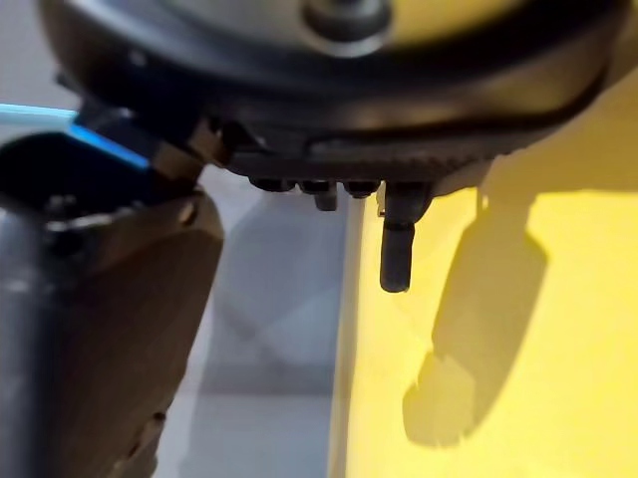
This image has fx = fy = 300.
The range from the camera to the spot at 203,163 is 3 in.
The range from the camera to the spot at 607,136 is 3 in.
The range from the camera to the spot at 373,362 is 9 in.
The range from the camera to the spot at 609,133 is 3 in.
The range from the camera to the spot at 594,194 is 3 in.
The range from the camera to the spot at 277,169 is 3 in.
